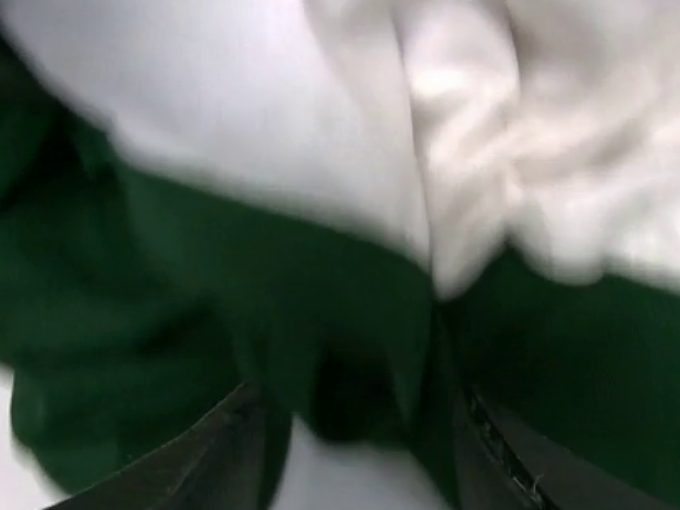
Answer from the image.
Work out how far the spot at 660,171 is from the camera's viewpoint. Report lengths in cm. 14.0 cm
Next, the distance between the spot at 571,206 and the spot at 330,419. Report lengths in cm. 8.3 cm
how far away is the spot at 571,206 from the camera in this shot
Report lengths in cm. 14.4 cm
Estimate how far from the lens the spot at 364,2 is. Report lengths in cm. 14.0 cm
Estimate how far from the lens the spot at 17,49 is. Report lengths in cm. 15.6 cm
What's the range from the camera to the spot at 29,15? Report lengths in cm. 14.8 cm
